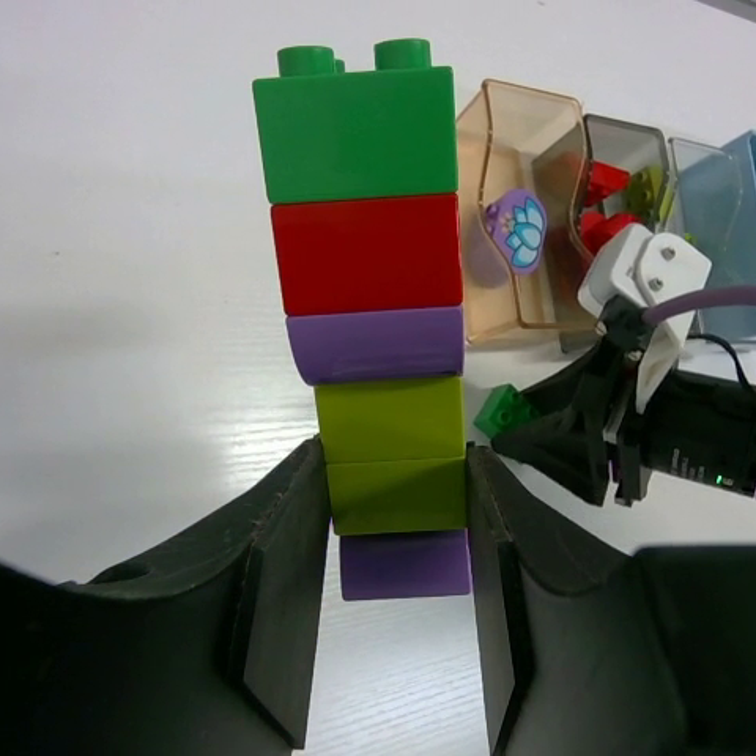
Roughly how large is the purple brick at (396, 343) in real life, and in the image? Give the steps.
Actual size ≈ 3.1 cm
Edges: (293, 351), (463, 339)
Size in the image = √((463 - 293)² + (351 - 339)²) = 170 px
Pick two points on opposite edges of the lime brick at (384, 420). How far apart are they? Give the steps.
Actual size ≈ 3.0 cm
Edges: (320, 425), (461, 416)
Size in the image = √((461 - 320)² + (425 - 416)²) = 141 px
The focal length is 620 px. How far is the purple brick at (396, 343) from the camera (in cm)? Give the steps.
Distance from the camera = focal length × actual size / size in the image = 620 × 3.1 / 170 = 11.3 cm
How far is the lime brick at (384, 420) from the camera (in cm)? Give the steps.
Distance from the camera = focal length × actual size / size in the image = 620 × 3.0 / 141 = 13.2 cm
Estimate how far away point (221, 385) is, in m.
0.336
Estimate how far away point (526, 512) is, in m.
0.098
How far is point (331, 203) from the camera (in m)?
0.102
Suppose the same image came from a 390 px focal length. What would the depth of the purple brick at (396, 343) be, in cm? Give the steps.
Distance from the camera = focal length × actual size / size in the image = 390 × 3.1 / 170 = 7.1 cm
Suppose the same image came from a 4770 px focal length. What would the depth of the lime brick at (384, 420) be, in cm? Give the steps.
Distance from the camera = focal length × actual size / size in the image = 4770 × 3.0 / 141 = 101.5 cm
